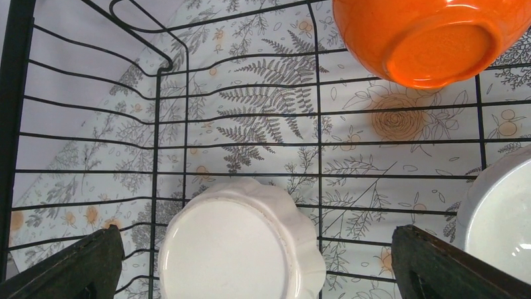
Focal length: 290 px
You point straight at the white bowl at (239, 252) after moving 0 in left and 4 in down.
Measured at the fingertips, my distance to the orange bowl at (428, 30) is 5 in.
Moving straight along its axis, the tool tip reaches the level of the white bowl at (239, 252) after 3 in.
